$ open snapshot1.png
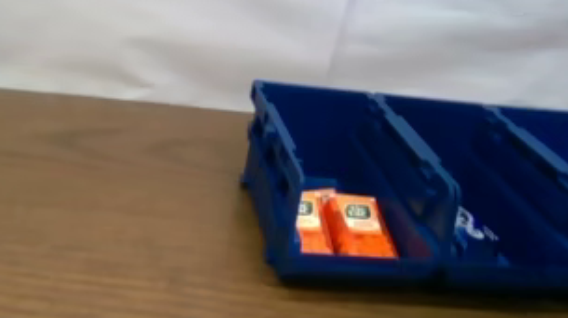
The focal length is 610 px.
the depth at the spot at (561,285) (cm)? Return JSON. {"estimate_cm": 42.8}
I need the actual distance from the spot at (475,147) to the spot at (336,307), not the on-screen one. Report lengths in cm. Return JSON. {"estimate_cm": 21.3}
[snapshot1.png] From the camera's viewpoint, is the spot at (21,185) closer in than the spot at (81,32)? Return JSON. {"estimate": true}
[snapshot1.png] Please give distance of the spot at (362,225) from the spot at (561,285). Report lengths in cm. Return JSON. {"estimate_cm": 13.1}
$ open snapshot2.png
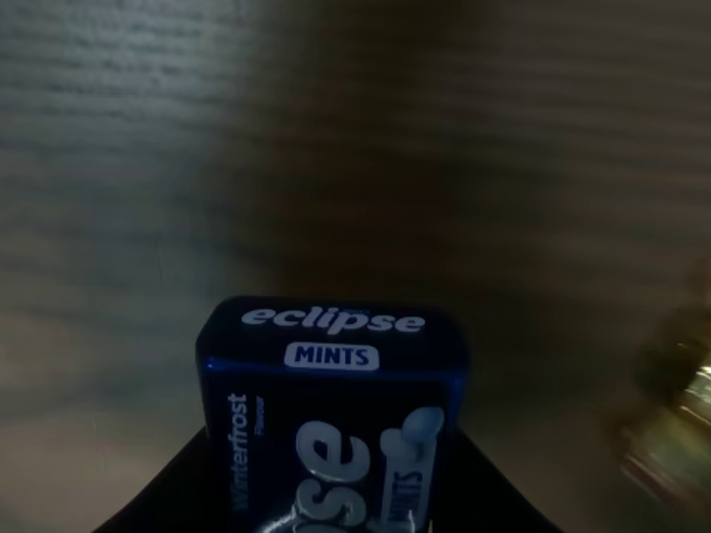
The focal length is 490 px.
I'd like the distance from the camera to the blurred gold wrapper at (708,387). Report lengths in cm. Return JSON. {"estimate_cm": 11.3}
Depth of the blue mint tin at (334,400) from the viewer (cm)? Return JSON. {"estimate_cm": 6.2}
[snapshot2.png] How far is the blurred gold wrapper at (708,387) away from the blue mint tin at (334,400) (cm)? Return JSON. {"estimate_cm": 9.9}
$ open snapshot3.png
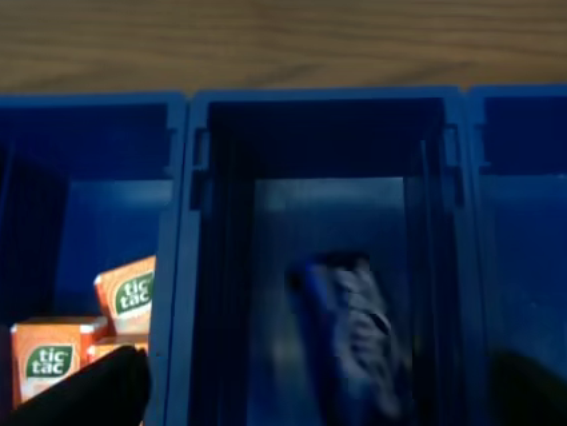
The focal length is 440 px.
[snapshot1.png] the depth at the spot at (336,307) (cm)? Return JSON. {"estimate_cm": 39.0}
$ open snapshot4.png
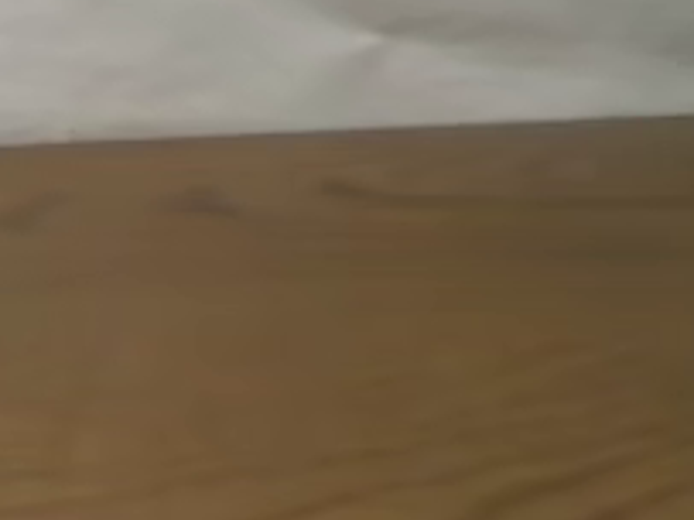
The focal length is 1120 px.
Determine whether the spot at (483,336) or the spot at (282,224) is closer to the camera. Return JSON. {"estimate": "spot at (483,336)"}
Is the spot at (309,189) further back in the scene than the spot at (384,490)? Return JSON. {"estimate": true}
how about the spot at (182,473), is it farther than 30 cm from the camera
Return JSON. {"estimate": true}
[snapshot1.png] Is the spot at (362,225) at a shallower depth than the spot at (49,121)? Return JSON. {"estimate": true}
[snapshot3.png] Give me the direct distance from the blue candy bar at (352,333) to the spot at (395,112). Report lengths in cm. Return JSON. {"estimate_cm": 8.7}
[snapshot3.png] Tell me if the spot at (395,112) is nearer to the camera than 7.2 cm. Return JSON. {"estimate": false}
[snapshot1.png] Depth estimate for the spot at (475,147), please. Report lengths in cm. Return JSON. {"estimate_cm": 53.4}
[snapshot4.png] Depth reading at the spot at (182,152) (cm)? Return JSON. {"estimate_cm": 60.2}
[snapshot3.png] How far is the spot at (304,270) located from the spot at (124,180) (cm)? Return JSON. {"estimate_cm": 11.5}
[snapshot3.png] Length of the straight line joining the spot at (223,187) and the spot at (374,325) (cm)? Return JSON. {"estimate_cm": 8.2}
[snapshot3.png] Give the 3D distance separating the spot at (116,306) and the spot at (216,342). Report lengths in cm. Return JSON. {"estimate_cm": 6.9}
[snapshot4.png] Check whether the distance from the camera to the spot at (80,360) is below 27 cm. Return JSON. {"estimate": false}
